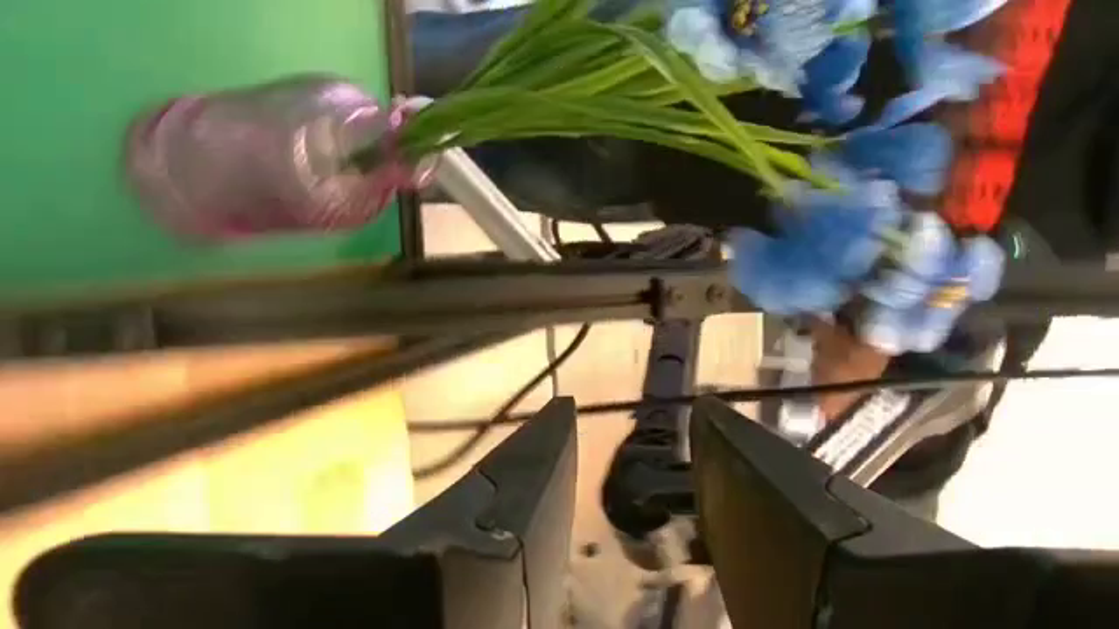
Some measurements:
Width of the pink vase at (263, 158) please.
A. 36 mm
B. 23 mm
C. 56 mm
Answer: C
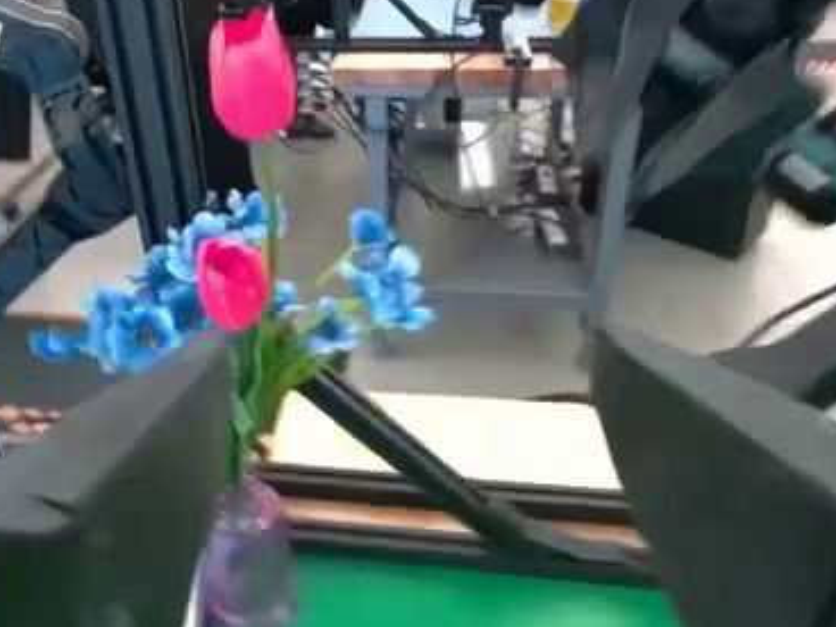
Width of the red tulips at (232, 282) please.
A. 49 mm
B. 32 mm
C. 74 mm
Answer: B
